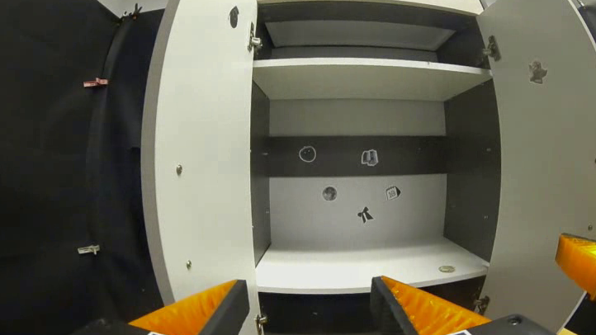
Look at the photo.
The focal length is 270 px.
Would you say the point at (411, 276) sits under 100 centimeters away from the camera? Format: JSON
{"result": true}

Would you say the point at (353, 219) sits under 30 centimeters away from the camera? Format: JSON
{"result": false}

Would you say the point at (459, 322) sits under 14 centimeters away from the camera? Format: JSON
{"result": true}

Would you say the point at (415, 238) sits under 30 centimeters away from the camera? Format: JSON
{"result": false}

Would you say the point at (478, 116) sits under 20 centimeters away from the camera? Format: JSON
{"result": false}

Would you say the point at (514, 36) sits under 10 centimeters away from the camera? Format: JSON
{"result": false}

